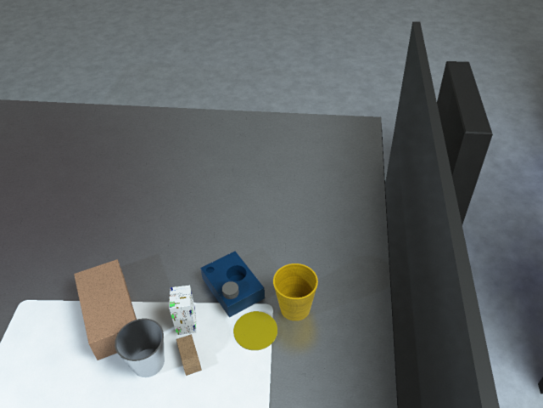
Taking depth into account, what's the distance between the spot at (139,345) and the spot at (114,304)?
94 mm.

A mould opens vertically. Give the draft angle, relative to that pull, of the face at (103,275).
90 degrees.

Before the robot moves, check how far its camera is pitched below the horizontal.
44 degrees.

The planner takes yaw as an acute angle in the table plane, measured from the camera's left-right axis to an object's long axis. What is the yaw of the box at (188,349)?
70 degrees.

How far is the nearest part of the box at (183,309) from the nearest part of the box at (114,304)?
65 mm.

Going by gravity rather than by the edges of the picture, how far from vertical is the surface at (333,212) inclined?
90 degrees.

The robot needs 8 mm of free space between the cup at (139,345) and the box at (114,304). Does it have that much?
No.

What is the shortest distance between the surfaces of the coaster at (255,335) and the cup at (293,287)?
22 mm.

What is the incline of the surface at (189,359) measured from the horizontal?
0 degrees.

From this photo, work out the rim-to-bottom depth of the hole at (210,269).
7 mm.

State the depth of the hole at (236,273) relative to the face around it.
32 mm.

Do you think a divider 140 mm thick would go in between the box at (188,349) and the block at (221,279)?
No.

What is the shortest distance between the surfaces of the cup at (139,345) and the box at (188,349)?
26 mm.

